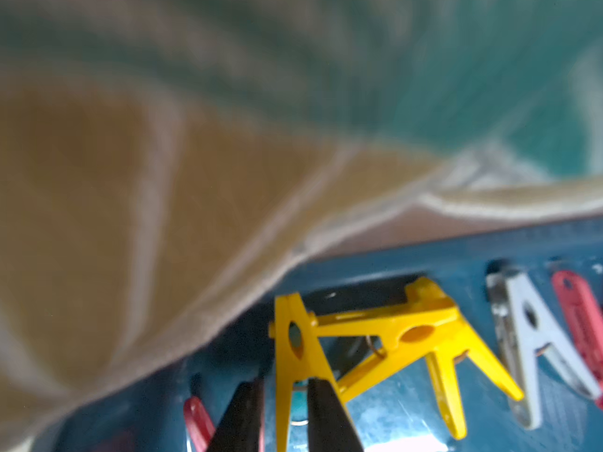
The approach depth from the fingertips to the grey clothespin is about 1.1 inches.
Relative to the end effector, the grey clothespin falls on the right.
